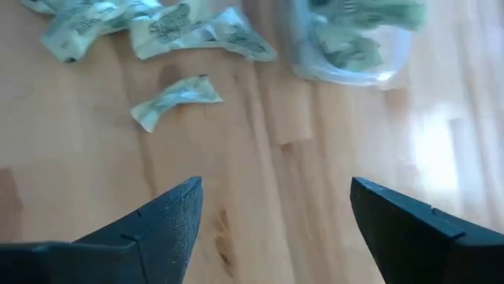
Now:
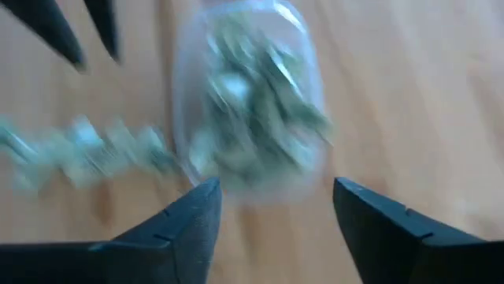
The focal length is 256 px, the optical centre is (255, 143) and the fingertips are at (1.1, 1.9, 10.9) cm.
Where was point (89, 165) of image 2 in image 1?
[158, 30]
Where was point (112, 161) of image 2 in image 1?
[188, 31]
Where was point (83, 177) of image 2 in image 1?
[151, 46]
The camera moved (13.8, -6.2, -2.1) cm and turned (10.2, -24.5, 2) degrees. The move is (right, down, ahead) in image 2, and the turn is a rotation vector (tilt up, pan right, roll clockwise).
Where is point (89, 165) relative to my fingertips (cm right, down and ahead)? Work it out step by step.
Match in image 1: (158, 30)
Lens distortion: small
Corrected for the turn = (158, 30) rotated by (-10.2, 24.5, -2) degrees = (271, 88)
Shift in x = 271 − 89 = 182 px
Pixels from centre = 271 − 255 = 16 px
Depth = (focal length × move right − pixels from centre × move ahead) / shift = (256 × 13.8 − 16 × (-2.1)) / 182 = (3532.8 − (-33.6)) / 182 = 3566.4 / 182 = 19.6 cm
Right of the camera = (x − centre x) × depth / focal length = (89 − 255) × 19.6 / 256 = -12.7 cm
Down from the camera = (y − centre y) × depth / focal length = (165 − 143) × 19.6 / 256 = 1.7 cm
From the fingertips = (right, down, depth) − fingertips = (-12.7, 1.7, 19.6) − (1.1, 1.9, 10.9) = (-13.8, -0.2, 8.7) cm
Is that point where the fingertips would close? no
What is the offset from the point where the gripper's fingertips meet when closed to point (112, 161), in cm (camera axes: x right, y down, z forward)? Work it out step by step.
Match in image 1: (188, 31)
Lens distortion: small
Corrected for the turn = (188, 31) rotated by (-10.2, 24.5, -2) degrees = (297, 84)
Shift in x = 297 − 112 = 185 px
Pixels from centre = 297 − 255 = 42 px
Depth = (focal length × move right − pixels from centre × move ahead) / shift = (256 × 13.8 − 42 × (-2.1)) / 185 = (3532.8 − (-88.2)) / 185 = 3621 / 185 = 19.6 cm
Right of the camera ≈ -11.1 cm
Down from the camera ≈ 1.4 cm
From the fingertips = (right, down, depth) − fingertips = (-11.1, 1.4, 19.6) − (1.1, 1.9, 10.9) = (-12.2, -0.5, 8.7) cm
Is that point where the fingertips would close? no
